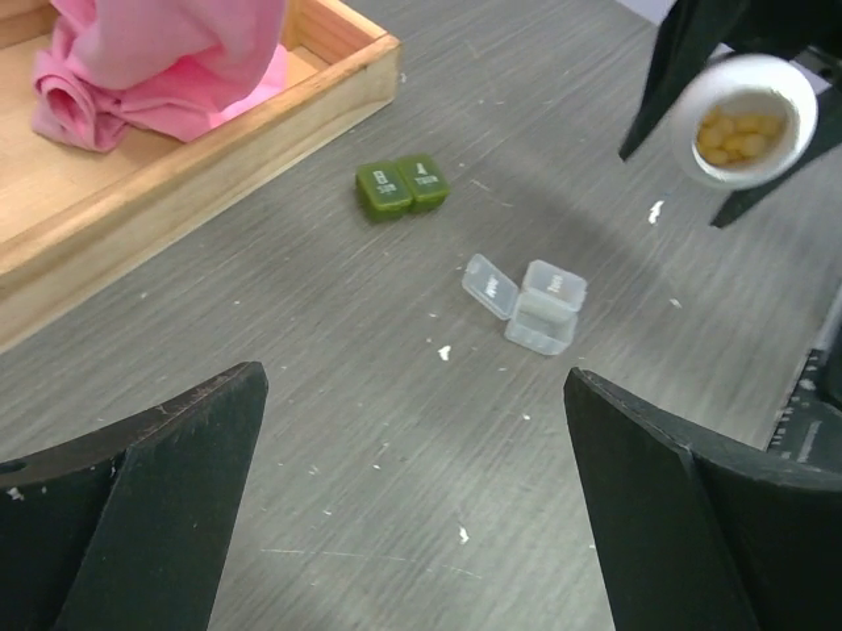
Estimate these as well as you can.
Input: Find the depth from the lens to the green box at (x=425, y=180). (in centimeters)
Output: 36.1
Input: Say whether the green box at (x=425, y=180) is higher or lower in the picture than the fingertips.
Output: Higher.
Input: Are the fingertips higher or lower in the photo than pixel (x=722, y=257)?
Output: Lower.
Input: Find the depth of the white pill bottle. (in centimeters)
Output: 18.4
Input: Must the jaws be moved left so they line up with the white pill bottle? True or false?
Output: False.
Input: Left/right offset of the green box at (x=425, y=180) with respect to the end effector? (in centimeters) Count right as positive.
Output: 0.4
